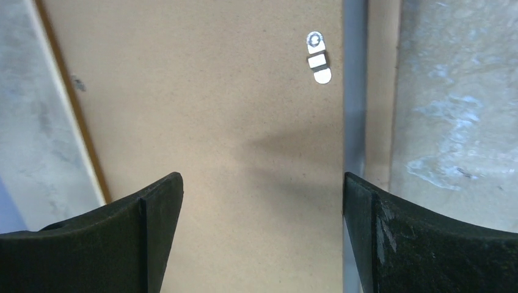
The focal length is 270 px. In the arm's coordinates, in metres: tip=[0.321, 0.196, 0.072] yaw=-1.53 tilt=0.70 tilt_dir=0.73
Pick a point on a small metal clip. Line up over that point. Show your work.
Small metal clip: at (317, 59)
Where the gripper would land: (287, 155)
Gap right in the picture: about 0.018 m
Gap up in the picture: about 0.062 m
Picture right, in the arm's axes = (cos(yaw), sin(yaw)) = (cos(-1.53), sin(-1.53)) = (0.041, -0.999)
Picture up, in the arm's axes = (-sin(yaw), cos(yaw)) = (0.999, 0.041)
Move = gap right * picture right + gap up * picture up = 0.018 * (0.041, -0.999) + 0.062 * (0.999, 0.041) = (0.063, -0.015) m
New position = tip + move = (0.321, 0.196) + (0.063, -0.015) = (0.384, 0.181) m
Distance to move = sqrt(0.063^2 + (-0.015)^2) = 0.065 m
Lined up before moving (within 0.02 m)? 0.065 >= 0.02, so no
